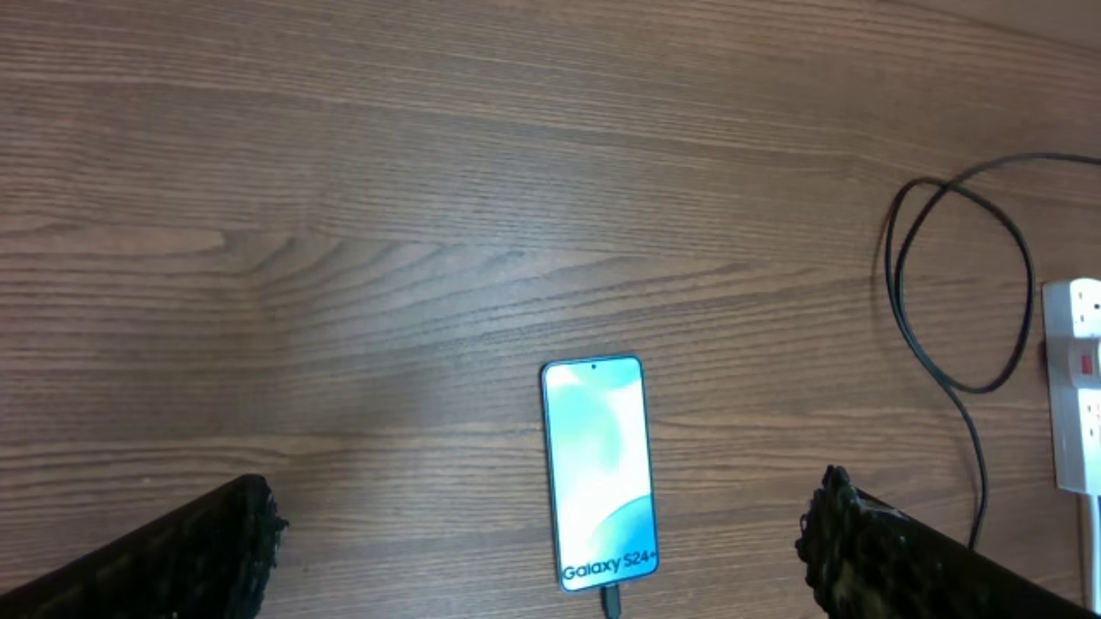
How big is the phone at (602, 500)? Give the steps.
True span ≈ 15.8 cm
Endpoints: (590, 360), (610, 584)
Span in the image = √((610 - 590)² + (584 - 360)²) = 225 px
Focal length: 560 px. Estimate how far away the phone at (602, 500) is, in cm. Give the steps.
Distance = focal length · true span / span in the image = 560 · 15.8 / 225 = 39.3 cm
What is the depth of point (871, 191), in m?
0.498
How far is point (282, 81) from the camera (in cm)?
35.2
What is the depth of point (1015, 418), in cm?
53.9
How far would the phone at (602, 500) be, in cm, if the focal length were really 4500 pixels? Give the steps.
Distance = focal length · true span / span in the image = 4500 · 15.8 / 225 = 316.0 cm
